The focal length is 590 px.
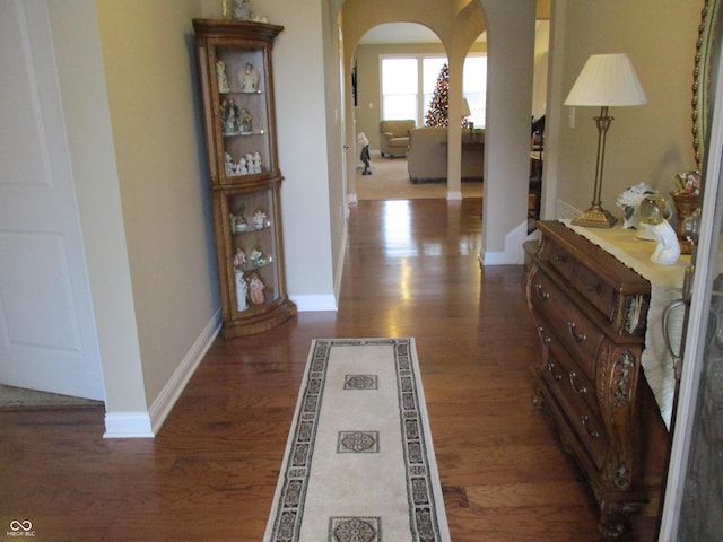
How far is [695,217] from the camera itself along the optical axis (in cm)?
121

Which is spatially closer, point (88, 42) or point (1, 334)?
point (88, 42)

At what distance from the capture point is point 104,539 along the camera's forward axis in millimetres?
1959

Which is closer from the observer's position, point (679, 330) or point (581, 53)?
point (679, 330)

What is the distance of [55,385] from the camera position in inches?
114

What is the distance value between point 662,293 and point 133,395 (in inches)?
82.1

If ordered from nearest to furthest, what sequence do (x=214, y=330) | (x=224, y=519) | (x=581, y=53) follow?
(x=224, y=519), (x=581, y=53), (x=214, y=330)

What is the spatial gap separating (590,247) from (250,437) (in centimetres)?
157

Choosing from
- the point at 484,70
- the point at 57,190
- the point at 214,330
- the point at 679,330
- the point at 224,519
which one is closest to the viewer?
the point at 679,330

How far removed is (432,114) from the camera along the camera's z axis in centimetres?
1412

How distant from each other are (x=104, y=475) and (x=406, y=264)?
330 centimetres

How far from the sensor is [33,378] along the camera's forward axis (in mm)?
2941

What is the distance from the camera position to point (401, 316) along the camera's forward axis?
393 cm

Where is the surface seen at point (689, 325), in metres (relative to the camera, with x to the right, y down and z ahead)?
(0.68, 0.11, 1.22)

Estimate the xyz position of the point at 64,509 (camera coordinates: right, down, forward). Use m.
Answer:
(-1.05, 0.85, 2.10)

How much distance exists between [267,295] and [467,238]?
2.78m

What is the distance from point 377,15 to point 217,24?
5.12 m

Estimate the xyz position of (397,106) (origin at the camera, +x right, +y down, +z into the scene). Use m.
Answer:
(0.92, -4.24, 15.30)

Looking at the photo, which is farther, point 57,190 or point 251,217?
point 251,217

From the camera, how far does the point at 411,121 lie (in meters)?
14.9

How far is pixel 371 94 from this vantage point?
15.1 metres

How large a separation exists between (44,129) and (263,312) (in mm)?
1728

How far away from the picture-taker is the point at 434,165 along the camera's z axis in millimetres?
10203
